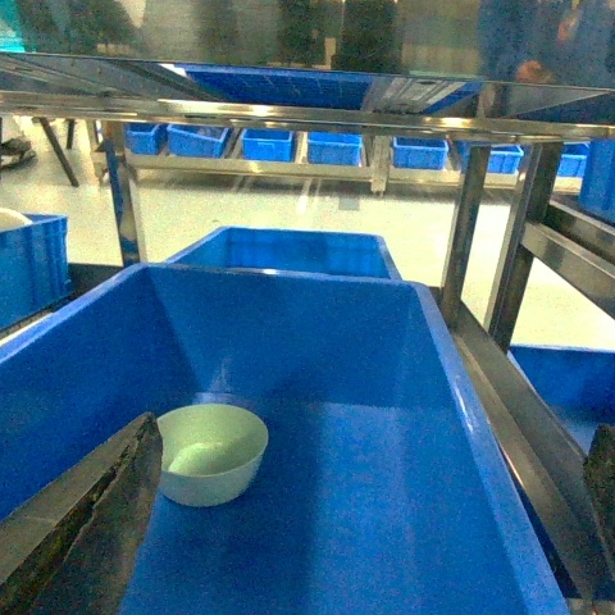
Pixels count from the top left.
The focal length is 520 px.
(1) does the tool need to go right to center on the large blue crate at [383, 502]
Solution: yes
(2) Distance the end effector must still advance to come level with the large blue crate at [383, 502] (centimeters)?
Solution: 26 cm or so.
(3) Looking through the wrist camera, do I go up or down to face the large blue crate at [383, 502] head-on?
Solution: Down, in the camera frame.
